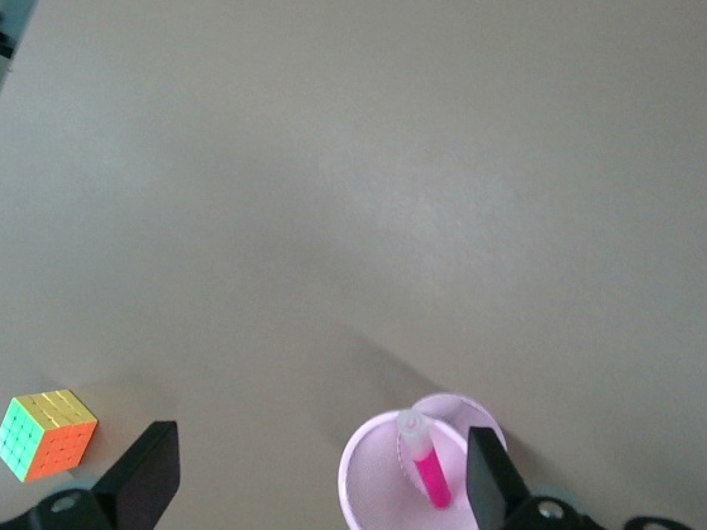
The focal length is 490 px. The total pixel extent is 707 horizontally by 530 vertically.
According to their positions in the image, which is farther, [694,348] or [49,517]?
[694,348]

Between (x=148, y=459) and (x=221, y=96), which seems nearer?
(x=148, y=459)

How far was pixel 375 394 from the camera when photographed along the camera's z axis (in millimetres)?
387

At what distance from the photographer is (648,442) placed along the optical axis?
30.8cm

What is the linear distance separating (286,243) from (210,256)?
85 millimetres

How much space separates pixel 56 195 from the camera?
56.9cm

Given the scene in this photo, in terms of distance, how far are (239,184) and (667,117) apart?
34.2 centimetres

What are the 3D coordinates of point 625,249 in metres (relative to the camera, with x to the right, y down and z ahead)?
(0.180, -0.010, 0.322)

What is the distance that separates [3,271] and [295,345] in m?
0.427

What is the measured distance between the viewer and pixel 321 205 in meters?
0.420

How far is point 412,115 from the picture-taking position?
391mm

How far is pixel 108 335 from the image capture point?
1.694 ft

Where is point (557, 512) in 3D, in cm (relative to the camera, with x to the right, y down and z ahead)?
(4.3, 5.2, 10.2)

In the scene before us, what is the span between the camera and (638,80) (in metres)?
0.326

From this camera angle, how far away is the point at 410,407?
0.375m

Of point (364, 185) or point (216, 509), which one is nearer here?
point (364, 185)

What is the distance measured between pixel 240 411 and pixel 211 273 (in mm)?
130

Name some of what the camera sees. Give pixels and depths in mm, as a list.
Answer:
- pink cup [353,492]: 295 mm
- colour cube [46,434]: 464 mm
